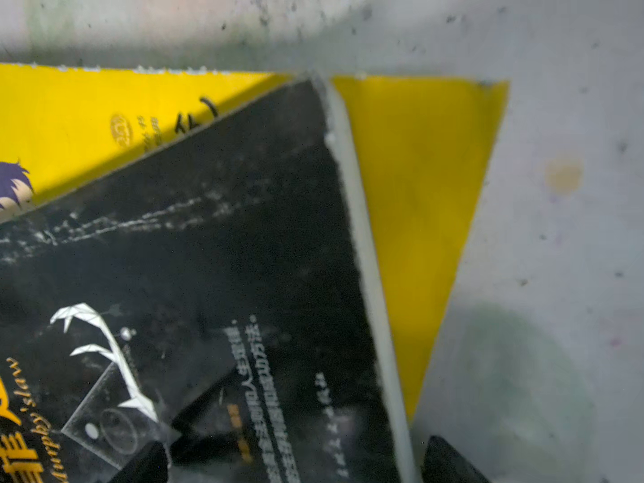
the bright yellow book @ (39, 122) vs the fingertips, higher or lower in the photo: Higher.
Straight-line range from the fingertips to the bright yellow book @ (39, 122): 14 cm.
